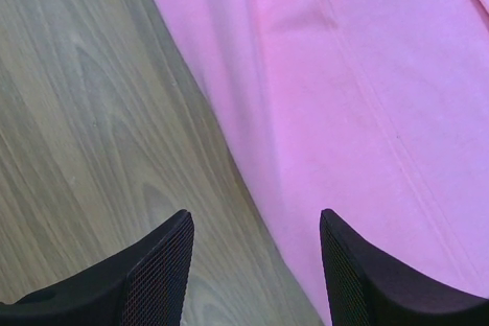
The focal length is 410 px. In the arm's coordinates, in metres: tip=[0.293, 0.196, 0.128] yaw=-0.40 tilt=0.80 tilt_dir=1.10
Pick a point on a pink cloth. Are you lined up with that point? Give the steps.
Pink cloth: at (396, 66)
Going straight down, the gripper lands at: (248, 184)
Gap right in the image ~ 0.092 m
Gap up in the image ~ 0.072 m
Image right, in the arm's axes = (cos(yaw), sin(yaw)) = (cos(-0.40), sin(-0.40)) = (0.921, -0.389)
Image up, in the arm's axes = (-sin(yaw), cos(yaw)) = (0.389, 0.921)
Move = gap right * image right + gap up * image up = 0.092 * (0.921, -0.389) + 0.072 * (0.389, 0.921) = (0.113, 0.031) m
Target = tip + move = (0.293, 0.196) + (0.113, 0.031) = (0.406, 0.227) m
Distance to move = sqrt(0.113**2 + 0.031**2) = 0.117 m
Lined up (within 0.02 m)? 0.117 >= 0.02, so no
